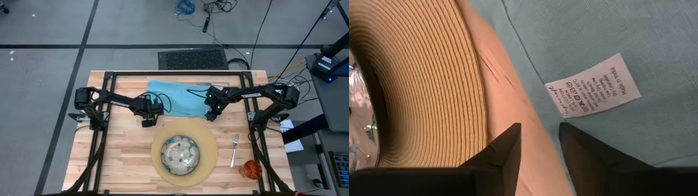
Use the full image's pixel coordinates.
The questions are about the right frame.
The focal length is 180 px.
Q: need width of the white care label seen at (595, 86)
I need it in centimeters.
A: 2
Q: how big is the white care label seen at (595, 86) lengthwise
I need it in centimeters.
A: 4
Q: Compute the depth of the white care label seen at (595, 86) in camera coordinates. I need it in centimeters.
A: 9
